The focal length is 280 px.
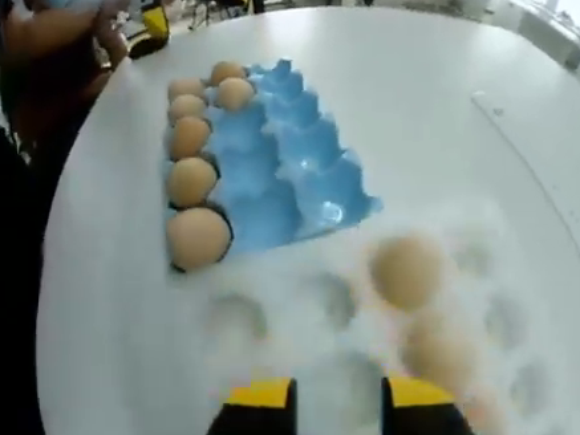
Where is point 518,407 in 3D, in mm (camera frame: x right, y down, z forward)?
(133, 114, 95)

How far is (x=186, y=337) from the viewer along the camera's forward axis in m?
0.141

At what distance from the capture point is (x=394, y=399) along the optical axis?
0.075 metres

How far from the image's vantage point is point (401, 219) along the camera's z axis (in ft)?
0.539

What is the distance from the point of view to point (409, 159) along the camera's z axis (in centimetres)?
22.9

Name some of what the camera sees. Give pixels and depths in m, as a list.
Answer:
- blue egg tray (296, 171): 0.189 m
- white tray (495, 318): 0.127 m
- clearest egg (409, 268): 0.131 m

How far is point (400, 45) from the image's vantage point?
1.240ft

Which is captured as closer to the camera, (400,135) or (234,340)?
(234,340)

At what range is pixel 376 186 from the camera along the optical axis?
0.700 ft

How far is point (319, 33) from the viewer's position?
16.20 inches

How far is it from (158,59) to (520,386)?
674 millimetres

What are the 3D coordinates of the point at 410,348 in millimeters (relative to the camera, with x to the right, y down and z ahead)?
(59, 65, 119)

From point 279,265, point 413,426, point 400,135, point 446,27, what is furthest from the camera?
point 446,27

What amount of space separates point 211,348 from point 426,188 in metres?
0.197

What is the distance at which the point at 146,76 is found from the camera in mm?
400

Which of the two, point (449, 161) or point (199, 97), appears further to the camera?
point (199, 97)

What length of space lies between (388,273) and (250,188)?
0.109m

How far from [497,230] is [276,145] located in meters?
0.173
